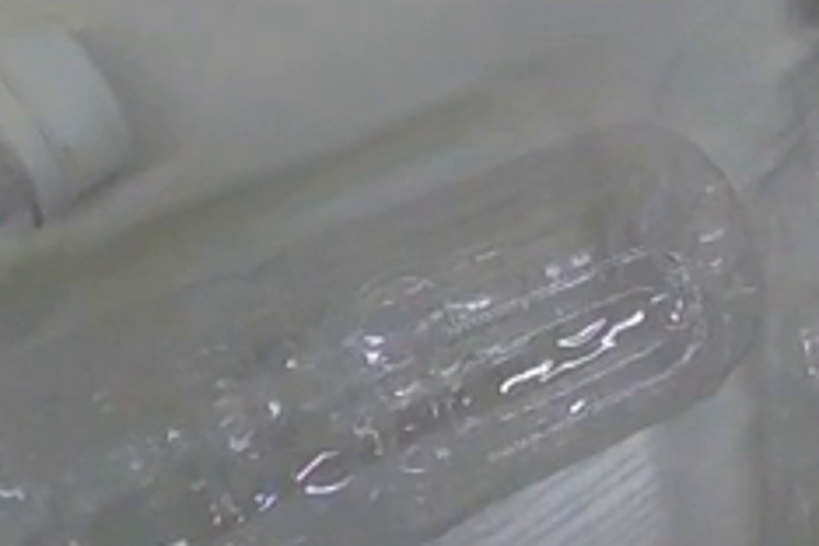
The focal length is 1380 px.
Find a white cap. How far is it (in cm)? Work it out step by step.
Location: (54, 110)
Edge pixels: (3, 36), (96, 188)
Apparent size = sqrt((96 - 3)^2 + (188 - 36)^2) = 178 px
Real size: about 3.1 cm
Depth = focal length * real size / apparent size = 1380 * 3.1 / 178 = 24.0 cm
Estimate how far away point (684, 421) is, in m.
0.344
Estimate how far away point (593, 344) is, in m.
0.332
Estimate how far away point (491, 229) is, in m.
0.318
